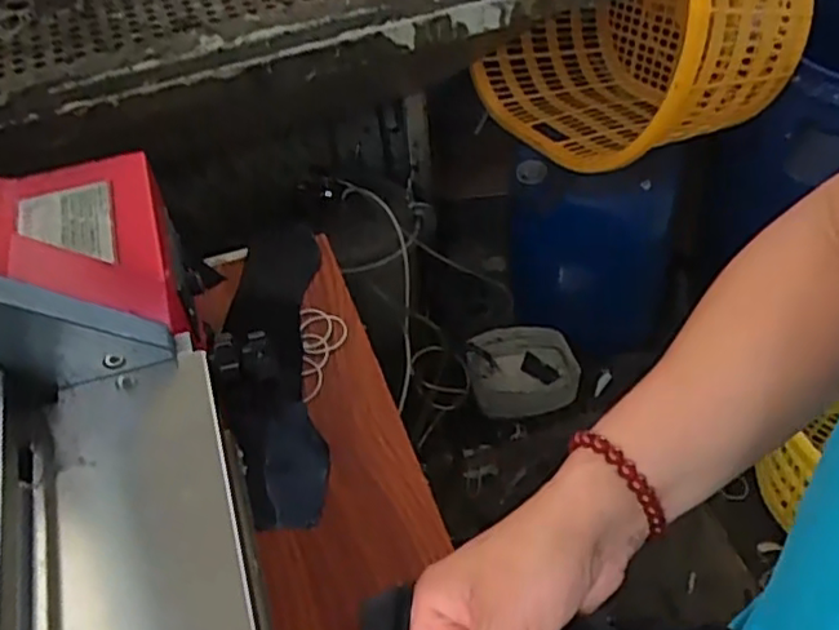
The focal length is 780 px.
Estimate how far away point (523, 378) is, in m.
1.479
